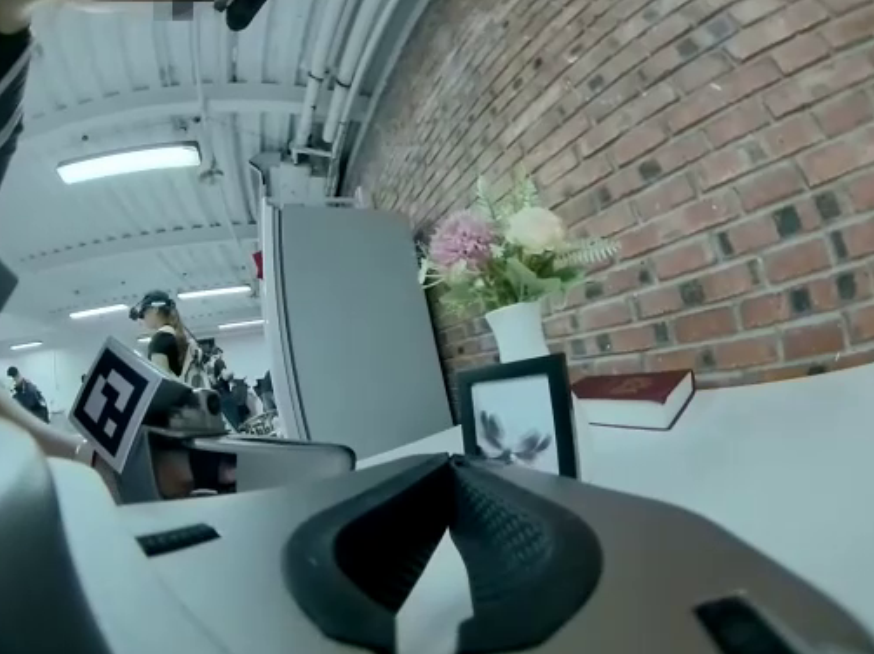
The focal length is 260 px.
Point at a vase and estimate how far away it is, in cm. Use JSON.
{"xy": [519, 331], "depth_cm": 24.9}
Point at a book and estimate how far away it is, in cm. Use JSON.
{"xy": [631, 399], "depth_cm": 32.4}
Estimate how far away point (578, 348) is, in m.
0.562
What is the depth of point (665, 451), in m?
0.233
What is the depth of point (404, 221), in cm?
102.9
